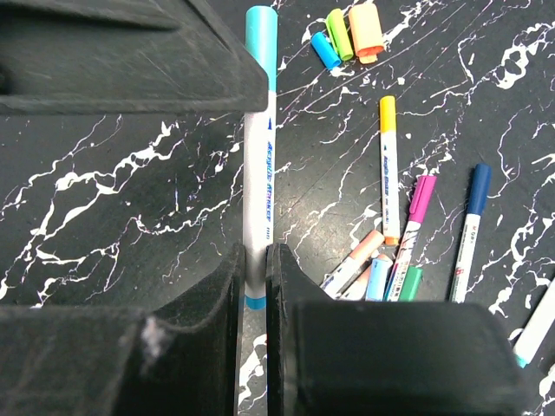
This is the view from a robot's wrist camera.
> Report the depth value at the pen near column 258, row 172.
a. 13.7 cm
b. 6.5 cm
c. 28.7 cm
a. 13.7 cm
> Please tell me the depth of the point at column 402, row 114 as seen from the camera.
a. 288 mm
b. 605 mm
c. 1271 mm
a. 288 mm
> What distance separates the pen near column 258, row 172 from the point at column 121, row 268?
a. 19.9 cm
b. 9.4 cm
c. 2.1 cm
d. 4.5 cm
a. 19.9 cm
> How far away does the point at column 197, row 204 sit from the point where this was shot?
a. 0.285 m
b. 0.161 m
a. 0.285 m
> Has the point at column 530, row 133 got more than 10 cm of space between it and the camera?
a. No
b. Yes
b. Yes
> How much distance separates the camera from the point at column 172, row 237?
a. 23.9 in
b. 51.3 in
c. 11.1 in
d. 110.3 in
c. 11.1 in
